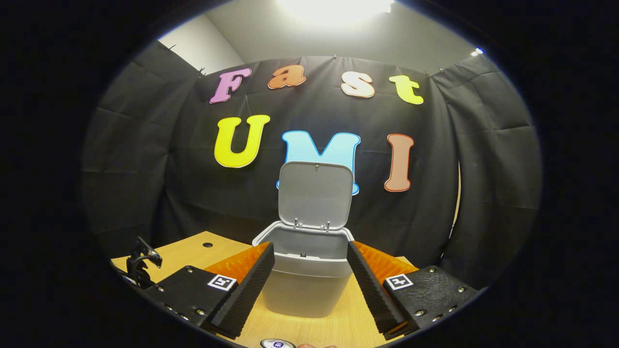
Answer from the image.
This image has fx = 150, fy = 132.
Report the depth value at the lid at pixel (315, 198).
It's about 40.3 centimetres away.
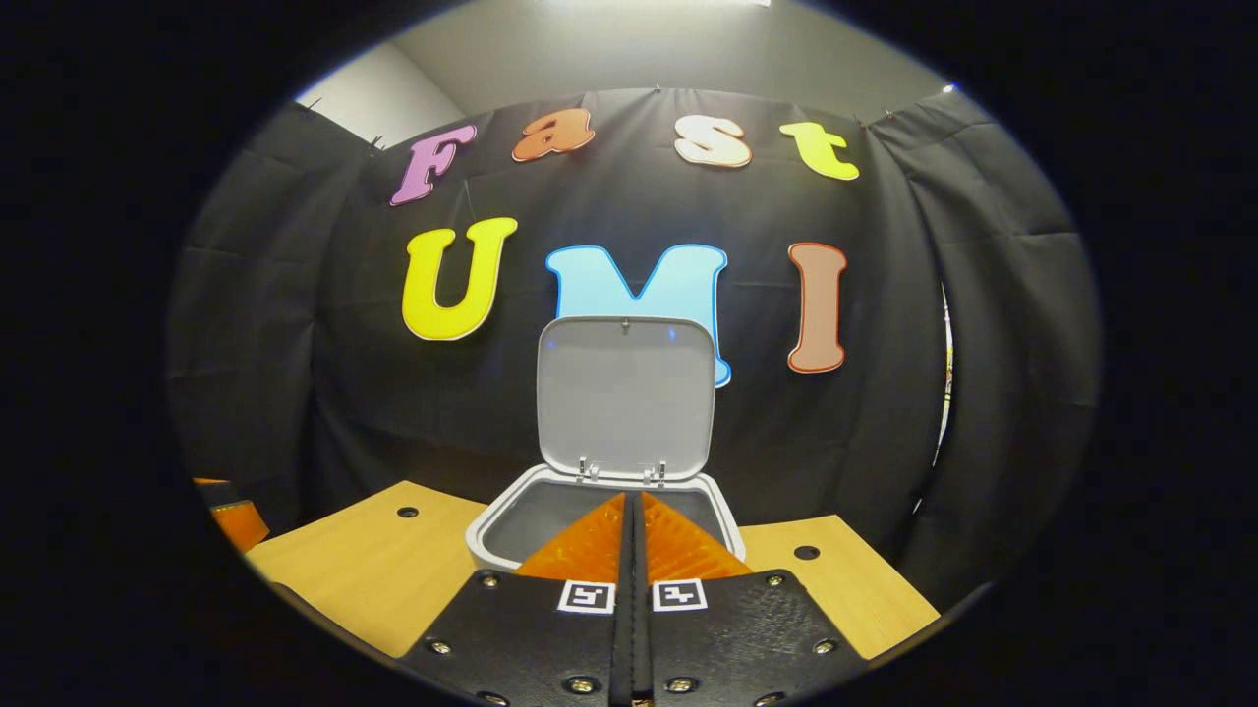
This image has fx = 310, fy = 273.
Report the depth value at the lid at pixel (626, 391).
It's about 32.0 centimetres away.
